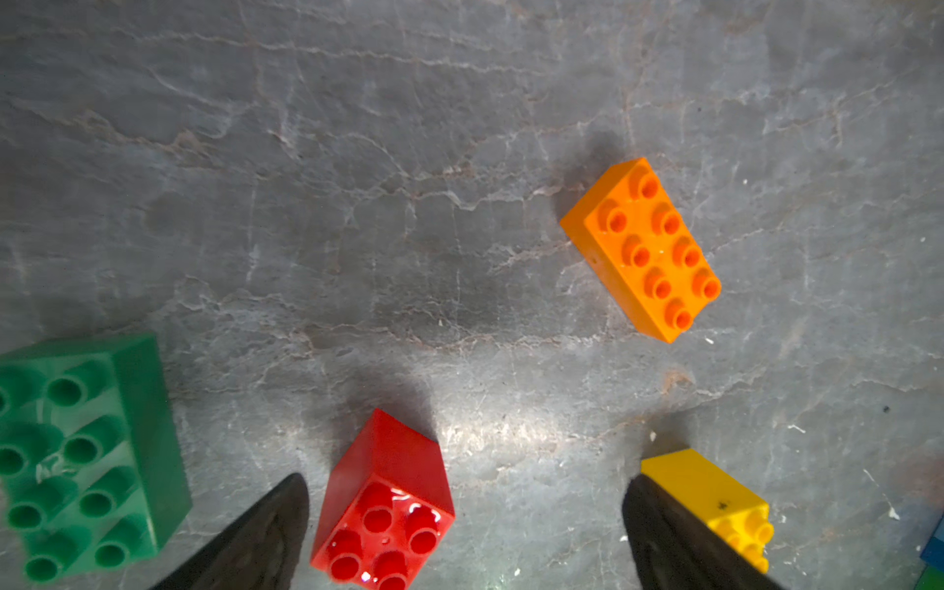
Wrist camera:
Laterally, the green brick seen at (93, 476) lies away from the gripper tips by 11 cm left.
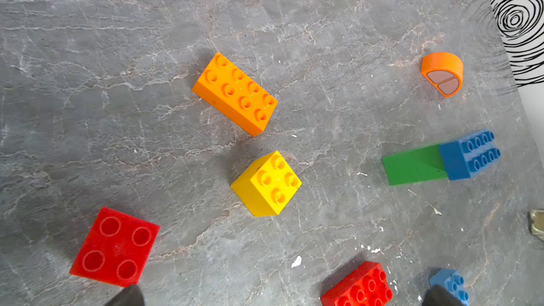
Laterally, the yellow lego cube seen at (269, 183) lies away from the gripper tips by 1 cm left.
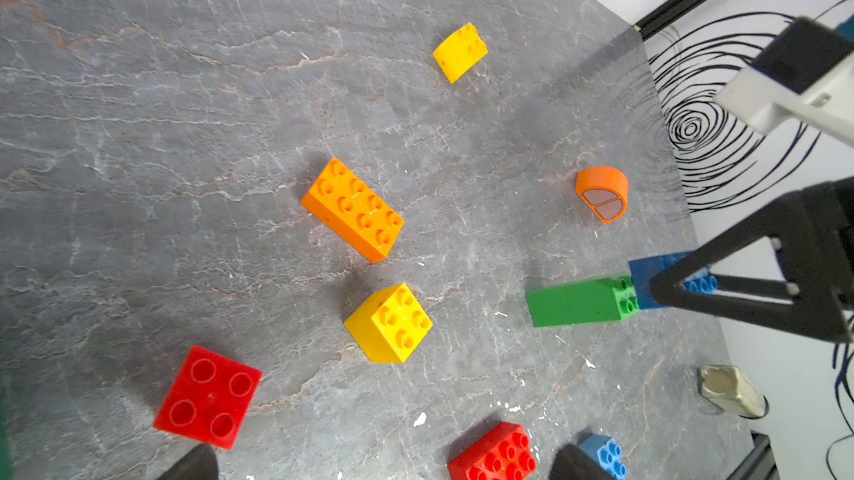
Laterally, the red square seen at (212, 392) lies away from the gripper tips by 7 cm left.
